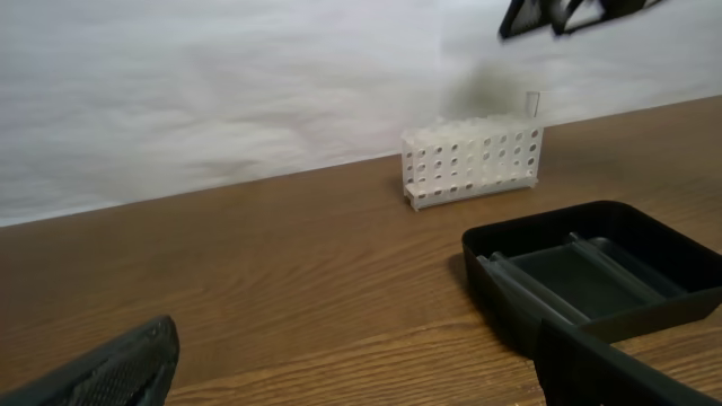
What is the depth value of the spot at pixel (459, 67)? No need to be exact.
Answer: Around 61 cm
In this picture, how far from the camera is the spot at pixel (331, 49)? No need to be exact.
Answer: Around 56 cm
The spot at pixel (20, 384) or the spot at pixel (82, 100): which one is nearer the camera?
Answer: The spot at pixel (20, 384)
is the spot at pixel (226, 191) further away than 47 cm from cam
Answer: Yes
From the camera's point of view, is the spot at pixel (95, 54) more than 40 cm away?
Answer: Yes
